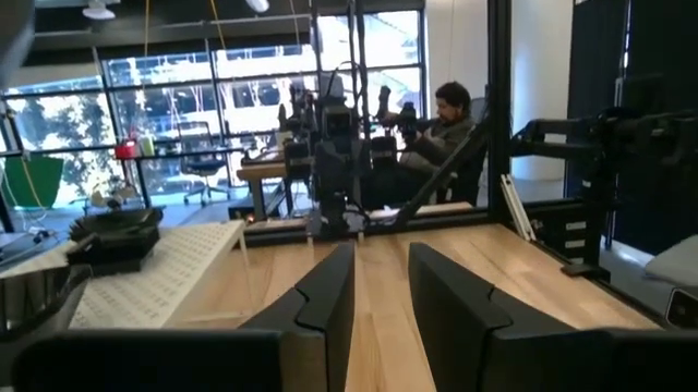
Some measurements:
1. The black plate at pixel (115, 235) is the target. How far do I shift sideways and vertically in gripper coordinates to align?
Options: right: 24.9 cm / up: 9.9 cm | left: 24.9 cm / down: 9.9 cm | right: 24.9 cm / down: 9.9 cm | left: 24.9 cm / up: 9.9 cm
left: 24.9 cm / down: 9.9 cm
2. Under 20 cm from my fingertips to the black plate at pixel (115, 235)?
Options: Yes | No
No
